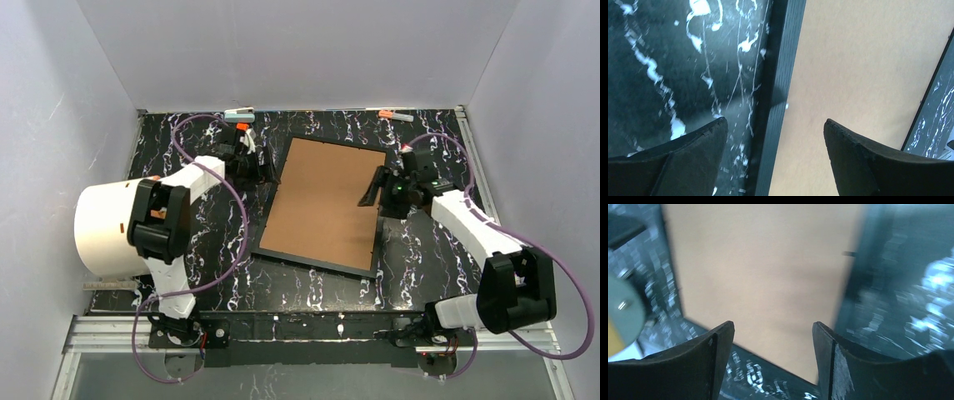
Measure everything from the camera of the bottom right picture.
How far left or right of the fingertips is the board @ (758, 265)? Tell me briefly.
21mm to the left, more or less.

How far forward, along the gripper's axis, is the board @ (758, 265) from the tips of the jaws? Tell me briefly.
112mm ahead.

